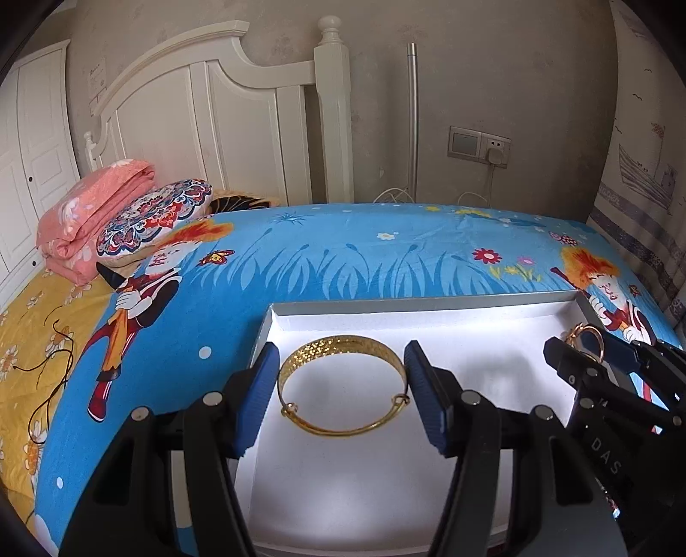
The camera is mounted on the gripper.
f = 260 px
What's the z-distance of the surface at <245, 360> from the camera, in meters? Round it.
0.20
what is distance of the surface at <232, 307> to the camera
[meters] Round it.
0.24
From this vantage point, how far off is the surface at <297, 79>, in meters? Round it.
0.54
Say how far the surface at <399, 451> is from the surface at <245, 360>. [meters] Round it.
0.13
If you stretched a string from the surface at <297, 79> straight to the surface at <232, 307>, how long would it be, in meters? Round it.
0.63
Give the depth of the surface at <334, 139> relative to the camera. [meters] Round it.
0.62
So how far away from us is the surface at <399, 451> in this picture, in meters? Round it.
0.13
